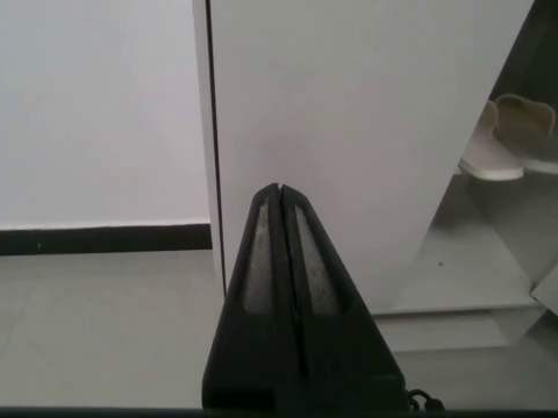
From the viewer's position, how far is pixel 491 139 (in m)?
0.59

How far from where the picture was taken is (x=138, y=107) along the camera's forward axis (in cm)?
67.1

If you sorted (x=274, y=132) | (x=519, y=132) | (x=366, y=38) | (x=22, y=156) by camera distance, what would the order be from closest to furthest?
(x=366, y=38) → (x=274, y=132) → (x=519, y=132) → (x=22, y=156)

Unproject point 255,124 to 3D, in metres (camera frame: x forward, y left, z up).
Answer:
(0.377, 0.024, 0.083)

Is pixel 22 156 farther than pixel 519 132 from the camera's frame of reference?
Yes

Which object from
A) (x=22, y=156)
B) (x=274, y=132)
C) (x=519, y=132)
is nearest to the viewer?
(x=274, y=132)

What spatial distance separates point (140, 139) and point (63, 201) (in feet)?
0.79

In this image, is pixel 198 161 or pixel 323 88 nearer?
pixel 323 88

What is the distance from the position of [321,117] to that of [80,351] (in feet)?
2.17

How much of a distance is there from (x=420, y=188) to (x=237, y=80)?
25.6cm

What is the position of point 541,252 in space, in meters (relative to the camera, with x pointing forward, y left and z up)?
(0.695, -0.456, -0.077)

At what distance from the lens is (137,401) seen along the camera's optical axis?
0.64 m

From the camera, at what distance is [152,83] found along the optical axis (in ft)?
2.12

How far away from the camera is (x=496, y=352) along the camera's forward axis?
0.80m

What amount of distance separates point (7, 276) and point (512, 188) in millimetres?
1082

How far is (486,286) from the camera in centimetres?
70.8

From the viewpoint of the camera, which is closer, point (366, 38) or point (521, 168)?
point (366, 38)

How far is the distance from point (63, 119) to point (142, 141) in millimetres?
144

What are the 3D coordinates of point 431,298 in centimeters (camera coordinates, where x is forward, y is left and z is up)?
(67.8, -26.4, -15.7)

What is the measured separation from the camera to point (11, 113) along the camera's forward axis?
646mm

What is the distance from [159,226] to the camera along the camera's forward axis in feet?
2.79

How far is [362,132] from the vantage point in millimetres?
403

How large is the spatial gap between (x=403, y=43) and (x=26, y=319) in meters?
0.85
